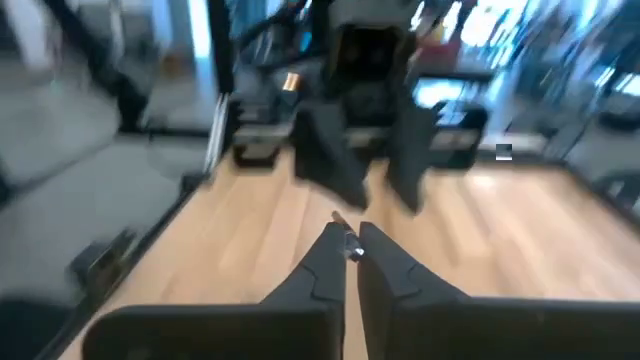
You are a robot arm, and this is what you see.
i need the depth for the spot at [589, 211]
It's 1.8ft away.

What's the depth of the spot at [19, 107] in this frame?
It's 11.5ft away.

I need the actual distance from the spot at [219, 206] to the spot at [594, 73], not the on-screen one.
About 15.1ft, straight-line.

